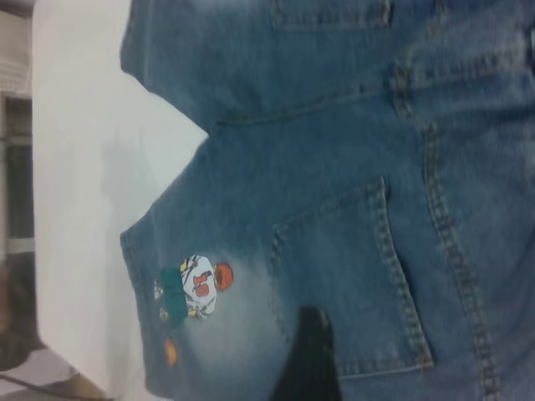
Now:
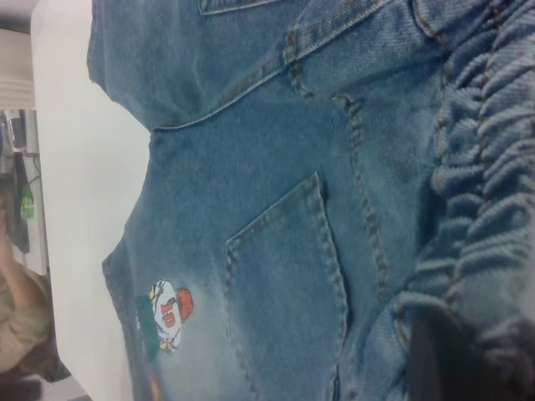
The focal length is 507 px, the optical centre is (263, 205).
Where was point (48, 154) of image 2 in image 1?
[46, 139]
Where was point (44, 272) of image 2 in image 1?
[3, 260]
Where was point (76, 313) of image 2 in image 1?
[68, 296]
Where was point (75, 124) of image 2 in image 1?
[87, 111]
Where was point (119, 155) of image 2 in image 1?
[144, 144]
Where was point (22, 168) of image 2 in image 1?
out of view
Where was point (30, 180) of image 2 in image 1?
out of view
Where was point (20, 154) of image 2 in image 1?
out of view
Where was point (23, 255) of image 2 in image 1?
out of view
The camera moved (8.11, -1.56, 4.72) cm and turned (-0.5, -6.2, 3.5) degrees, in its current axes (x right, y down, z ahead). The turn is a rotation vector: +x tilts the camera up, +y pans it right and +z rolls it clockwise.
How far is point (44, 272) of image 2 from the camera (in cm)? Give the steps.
In image 1: (3, 260)
Lens distortion: small
Corrected for the turn = (3, 260) rotated by (0.5, 6.2, -3.5) degrees = (73, 266)
Parallax in x = 73 − 44 = 29 px
Pixels from centre = 73 − 263 = -190 px
Depth = (focal length × move right − pixels from centre × move ahead) ÷ parallax = (507 × 8.11 − (-190) × 4.72) ÷ 29 = (4111.77 − (-896.8)) ÷ 29 = 5008.57 ÷ 29 = 172.7 cm
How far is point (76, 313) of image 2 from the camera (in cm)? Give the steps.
In image 1: (68, 296)
Lens distortion: small
Corrected for the turn = (68, 296) rotated by (0.5, 6.2, -3.5) degrees = (134, 298)
Parallax in x = 134 − 76 = 58 px
Pixels from centre = 134 − 263 = -129 px
Depth = (focal length × move right − pixels from centre × move ahead) ÷ parallax = (507 × 8.11 − (-129) × 4.72) ÷ 58 = (4111.77 − (-608.88)) ÷ 58 = 4720.65 ÷ 58 = 81.4 cm
